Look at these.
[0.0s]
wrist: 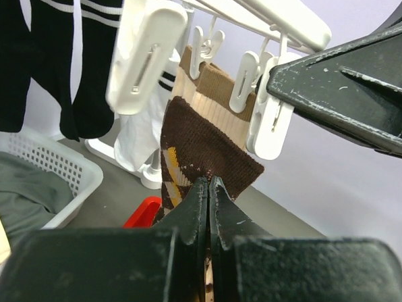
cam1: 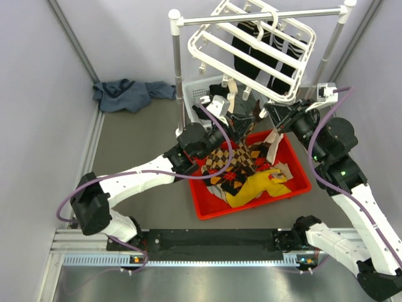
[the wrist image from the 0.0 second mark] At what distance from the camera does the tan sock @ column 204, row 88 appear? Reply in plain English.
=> I'd say 0.252 meters.
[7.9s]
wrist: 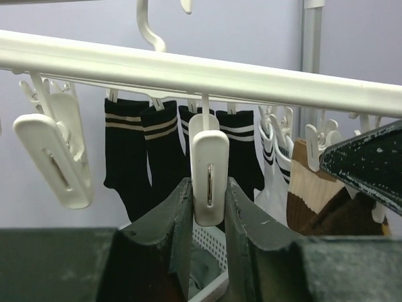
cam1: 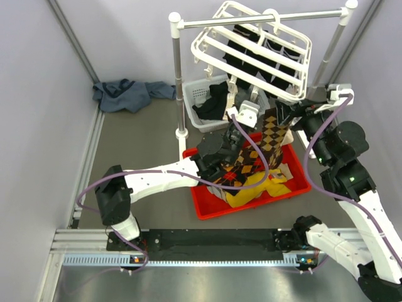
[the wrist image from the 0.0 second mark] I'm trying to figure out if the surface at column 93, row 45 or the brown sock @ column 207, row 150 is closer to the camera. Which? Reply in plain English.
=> The closer one is the brown sock @ column 207, row 150.
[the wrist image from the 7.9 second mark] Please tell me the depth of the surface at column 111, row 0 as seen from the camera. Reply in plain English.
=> 0.515 meters.
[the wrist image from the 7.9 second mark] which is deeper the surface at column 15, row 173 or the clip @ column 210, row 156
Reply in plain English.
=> The surface at column 15, row 173 is further away.
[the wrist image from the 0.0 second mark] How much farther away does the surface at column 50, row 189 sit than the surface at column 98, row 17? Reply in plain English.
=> It's 0.099 meters farther away.
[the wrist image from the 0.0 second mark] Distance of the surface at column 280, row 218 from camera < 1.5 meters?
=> Yes.
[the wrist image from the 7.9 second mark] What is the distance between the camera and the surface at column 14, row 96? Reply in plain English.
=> About 0.497 meters from the camera.
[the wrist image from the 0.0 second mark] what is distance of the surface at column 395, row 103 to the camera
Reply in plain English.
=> The depth is 0.126 meters.
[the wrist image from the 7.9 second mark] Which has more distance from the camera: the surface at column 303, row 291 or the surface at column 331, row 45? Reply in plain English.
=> The surface at column 331, row 45, by depth.
